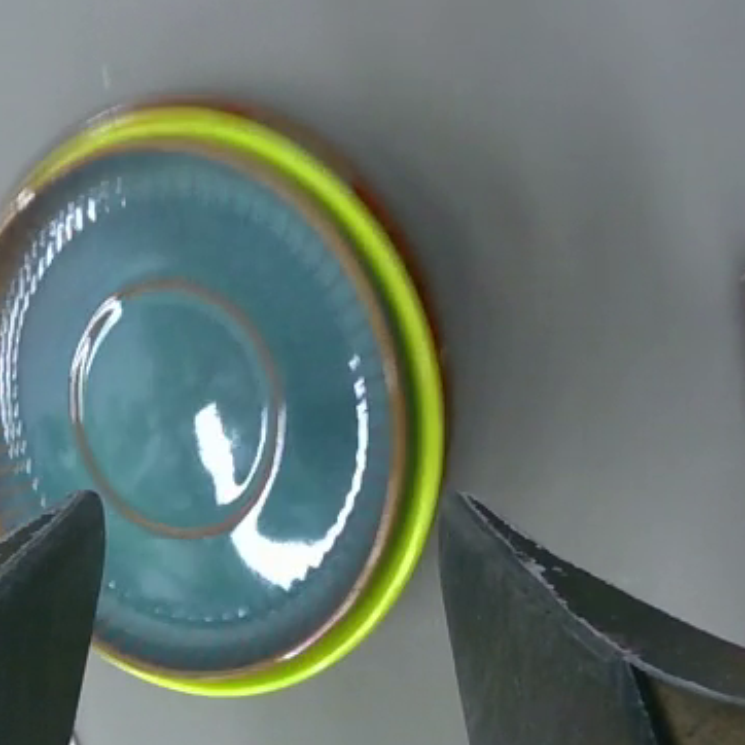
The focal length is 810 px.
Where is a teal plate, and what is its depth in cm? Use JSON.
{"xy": [178, 348], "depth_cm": 21.3}
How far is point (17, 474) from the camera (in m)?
0.244
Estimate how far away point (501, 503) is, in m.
0.205
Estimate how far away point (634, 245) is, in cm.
18.4
